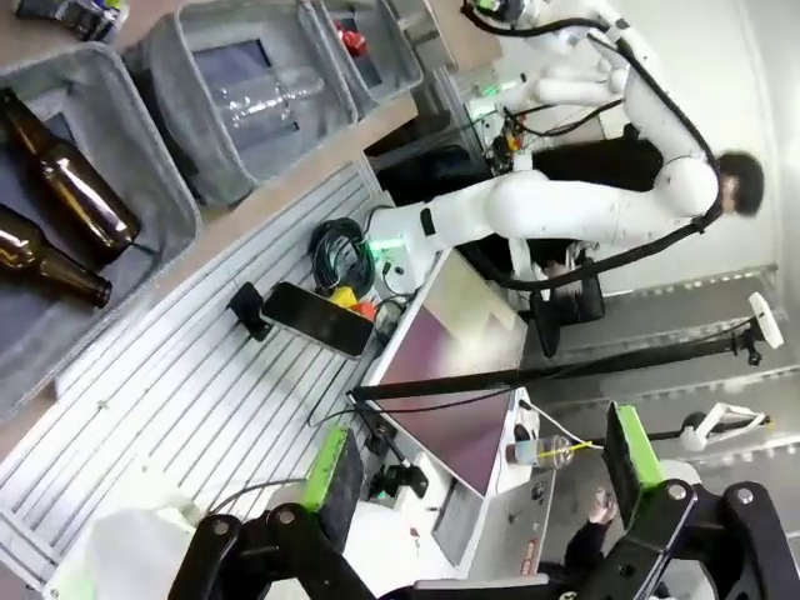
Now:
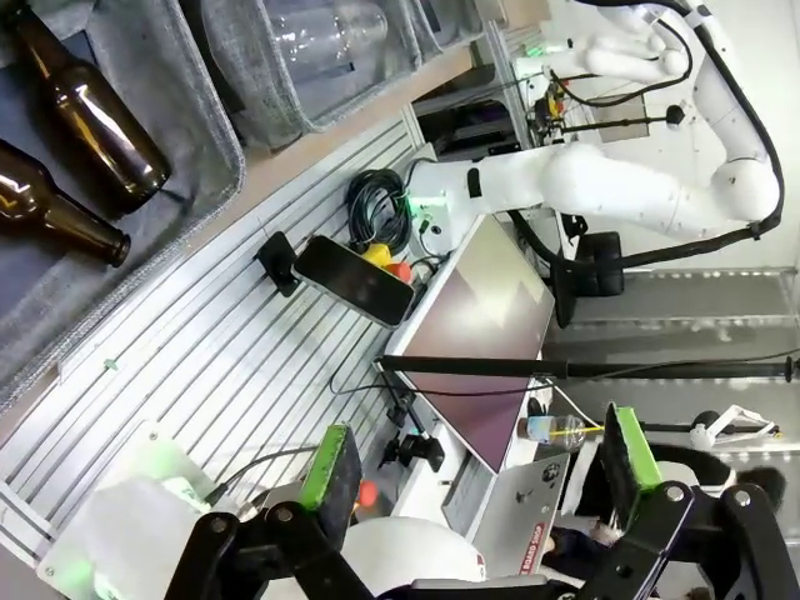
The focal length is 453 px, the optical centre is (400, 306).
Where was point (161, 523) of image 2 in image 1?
[156, 549]
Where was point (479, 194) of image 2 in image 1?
[433, 231]
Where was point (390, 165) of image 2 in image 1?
[350, 215]
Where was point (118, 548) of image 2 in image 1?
[117, 573]
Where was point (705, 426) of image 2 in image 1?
[694, 428]
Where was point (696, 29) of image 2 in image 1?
[617, 43]
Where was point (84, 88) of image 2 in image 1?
[65, 161]
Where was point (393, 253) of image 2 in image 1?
[358, 294]
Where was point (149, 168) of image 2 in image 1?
[123, 226]
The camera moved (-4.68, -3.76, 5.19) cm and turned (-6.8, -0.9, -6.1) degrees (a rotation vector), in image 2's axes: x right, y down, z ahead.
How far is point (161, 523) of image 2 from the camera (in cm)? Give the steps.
In image 1: (156, 549)
Lens distortion: too large to triangulate
Estimated depth ≈ 42.6 cm
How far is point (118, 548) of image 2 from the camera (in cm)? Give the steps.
In image 1: (117, 573)
Lens distortion: too large to triangulate
Estimated depth ≈ 38.3 cm
